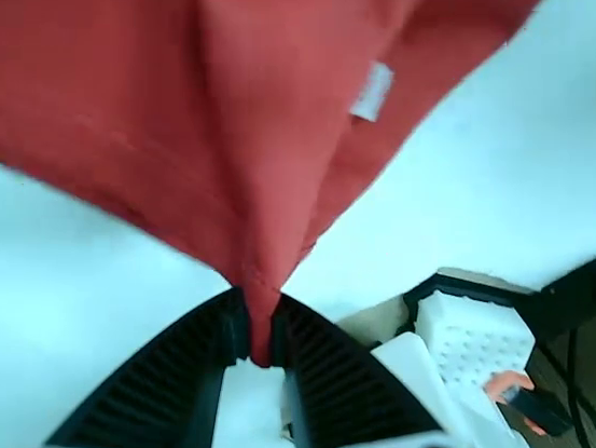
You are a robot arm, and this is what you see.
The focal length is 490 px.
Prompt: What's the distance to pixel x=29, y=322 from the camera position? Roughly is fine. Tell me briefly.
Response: Depth: 0.18m.

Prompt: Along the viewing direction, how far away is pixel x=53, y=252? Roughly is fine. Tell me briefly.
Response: 0.16m, roughly.

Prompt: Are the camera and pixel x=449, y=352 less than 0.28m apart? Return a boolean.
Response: True

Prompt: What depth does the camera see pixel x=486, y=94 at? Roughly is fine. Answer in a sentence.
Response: It's about 0.16m away.

